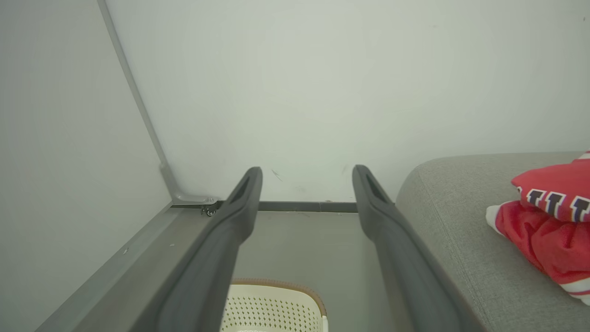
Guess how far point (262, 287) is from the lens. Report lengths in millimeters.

around 565 mm

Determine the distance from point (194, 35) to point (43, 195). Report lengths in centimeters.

around 66.4 cm

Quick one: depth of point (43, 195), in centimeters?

around 61.8 cm

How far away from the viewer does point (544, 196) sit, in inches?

around 8.6 in

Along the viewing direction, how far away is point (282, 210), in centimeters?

around 106.0 cm

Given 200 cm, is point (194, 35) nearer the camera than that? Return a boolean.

true

